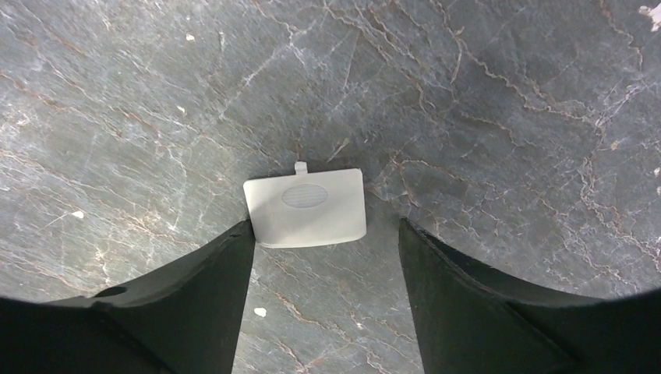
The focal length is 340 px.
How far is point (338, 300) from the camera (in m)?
0.177
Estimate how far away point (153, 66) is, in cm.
11.8
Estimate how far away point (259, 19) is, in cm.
11.1
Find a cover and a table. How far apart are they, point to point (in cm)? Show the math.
Cover: pixel (306, 207), depth ~ 14.4 cm
Table: pixel (483, 93), depth ~ 12.3 cm
Difference in the image plane ~ 7.9 cm
Depth difference = 14.4 - 12.3 = 2.1 cm
Straight-line distance = sqrt(difference in the image plane**2 + depth difference**2) = sqrt(7.9**2 + 2.1**2) = 8.2 cm
